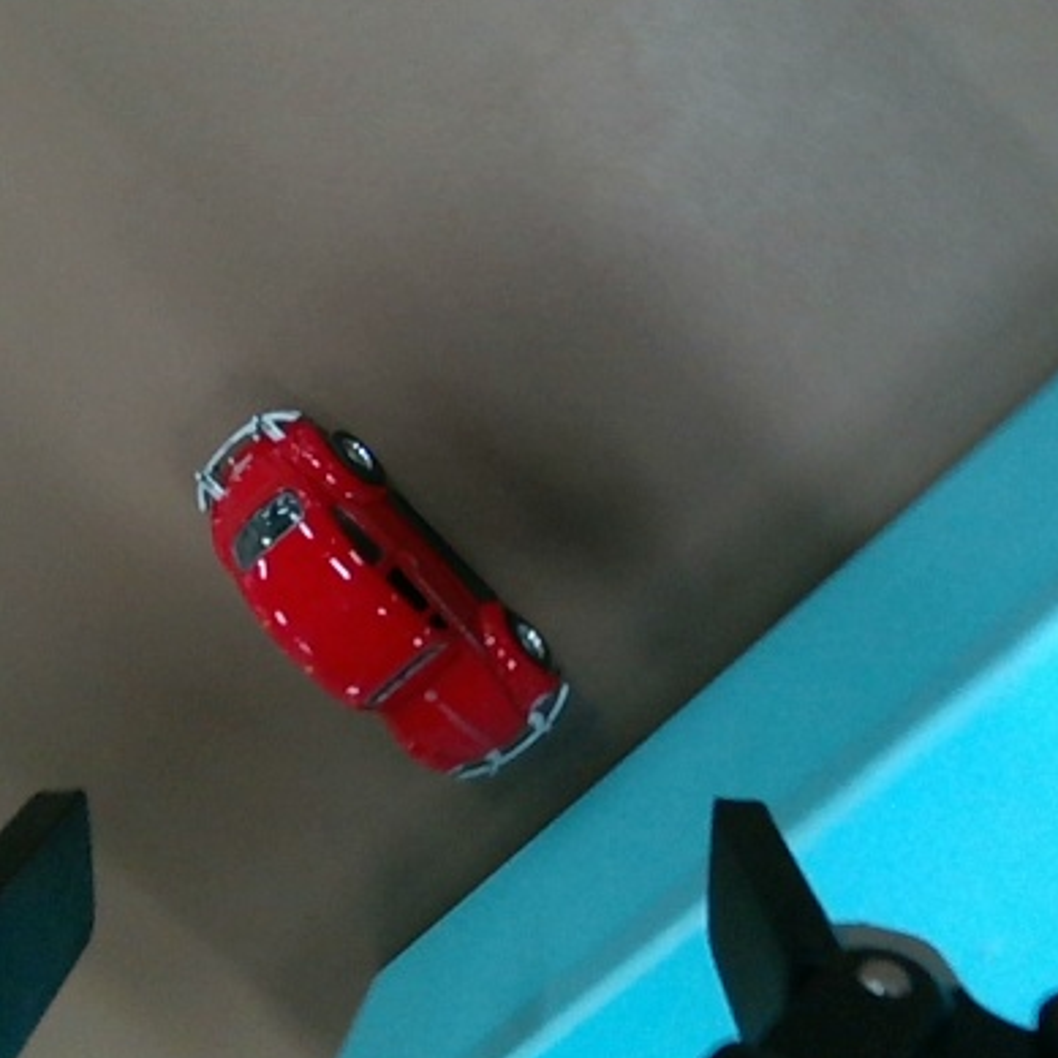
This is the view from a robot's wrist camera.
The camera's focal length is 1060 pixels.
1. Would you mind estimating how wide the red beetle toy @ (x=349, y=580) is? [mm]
49 millimeters or so.
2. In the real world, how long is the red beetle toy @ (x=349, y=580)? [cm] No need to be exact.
Estimated 11 centimeters.
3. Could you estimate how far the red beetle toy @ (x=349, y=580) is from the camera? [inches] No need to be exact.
About 10 inches.
